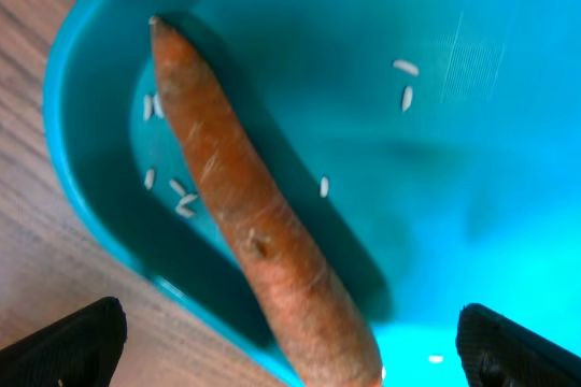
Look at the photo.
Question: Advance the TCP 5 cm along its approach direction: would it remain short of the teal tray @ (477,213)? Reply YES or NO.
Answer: NO.

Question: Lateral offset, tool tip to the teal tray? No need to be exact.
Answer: Laterally, the teal tray lies away from the gripper tips by 6 cm to the right.

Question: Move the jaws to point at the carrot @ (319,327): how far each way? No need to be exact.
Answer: The end effector points straight at the carrot after shifting 1 cm to the right and 1 cm down.

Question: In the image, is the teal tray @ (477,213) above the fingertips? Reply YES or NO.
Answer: YES.

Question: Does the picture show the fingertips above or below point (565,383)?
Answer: In the picture, the fingertips are above point (565,383).

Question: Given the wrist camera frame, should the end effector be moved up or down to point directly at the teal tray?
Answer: For pointing at the teal tray, the required shift in the wrist image is up.

